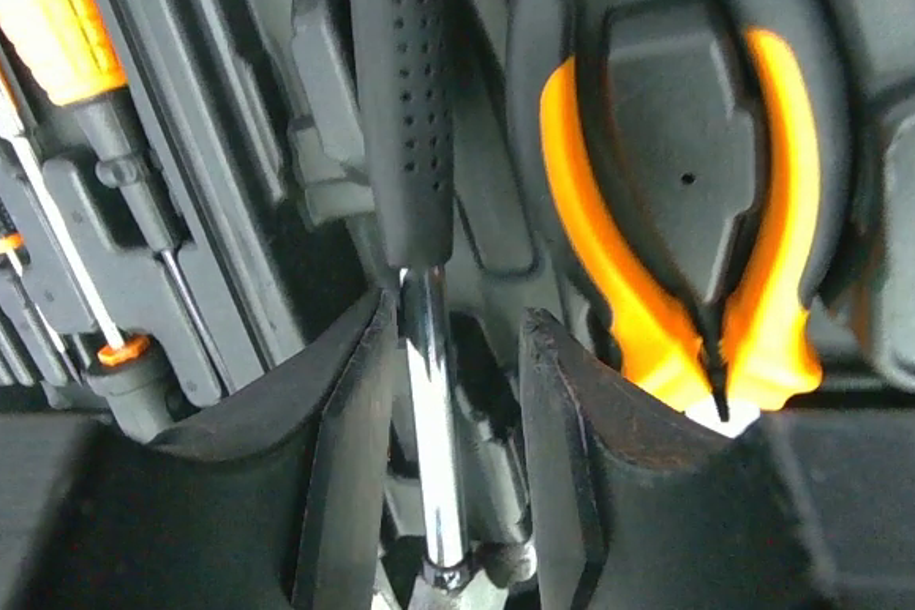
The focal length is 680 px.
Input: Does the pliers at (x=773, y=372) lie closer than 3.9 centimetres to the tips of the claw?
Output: no
